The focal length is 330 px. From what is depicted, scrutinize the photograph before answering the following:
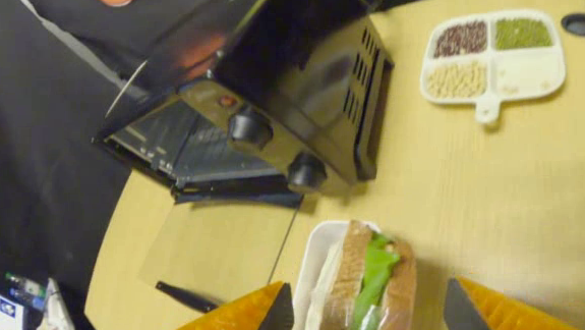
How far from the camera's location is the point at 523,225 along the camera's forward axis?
197 mm

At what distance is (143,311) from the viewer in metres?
0.466

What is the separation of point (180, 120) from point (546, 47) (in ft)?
1.732

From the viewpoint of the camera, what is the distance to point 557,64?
0.744ft

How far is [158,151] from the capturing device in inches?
19.03

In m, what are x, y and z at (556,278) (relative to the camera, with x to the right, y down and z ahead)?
(0.176, 0.093, 0.159)

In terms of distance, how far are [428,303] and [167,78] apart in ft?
0.966

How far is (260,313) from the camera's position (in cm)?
11.6

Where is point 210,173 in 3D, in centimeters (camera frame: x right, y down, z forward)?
(-11.7, 1.4, 45.1)

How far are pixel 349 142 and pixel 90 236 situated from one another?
124.3cm

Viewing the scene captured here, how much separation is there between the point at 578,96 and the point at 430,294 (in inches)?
9.71

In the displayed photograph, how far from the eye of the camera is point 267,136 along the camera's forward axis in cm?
24.1

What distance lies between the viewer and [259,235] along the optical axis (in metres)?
0.375

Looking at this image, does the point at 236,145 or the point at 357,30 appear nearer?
the point at 236,145

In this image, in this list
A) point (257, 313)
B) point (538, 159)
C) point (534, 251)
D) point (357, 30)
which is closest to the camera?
point (257, 313)

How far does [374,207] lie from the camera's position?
0.977ft

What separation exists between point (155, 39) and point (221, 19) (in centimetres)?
70.8

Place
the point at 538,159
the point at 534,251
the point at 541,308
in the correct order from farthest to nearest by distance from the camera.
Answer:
1. the point at 538,159
2. the point at 534,251
3. the point at 541,308

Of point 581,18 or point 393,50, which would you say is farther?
point 393,50

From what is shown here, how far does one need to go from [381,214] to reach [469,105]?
155mm

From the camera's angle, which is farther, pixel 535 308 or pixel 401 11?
pixel 401 11

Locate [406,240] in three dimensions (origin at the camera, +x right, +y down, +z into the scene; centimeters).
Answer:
(9.4, 7.4, 25.8)

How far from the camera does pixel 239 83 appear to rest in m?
0.209
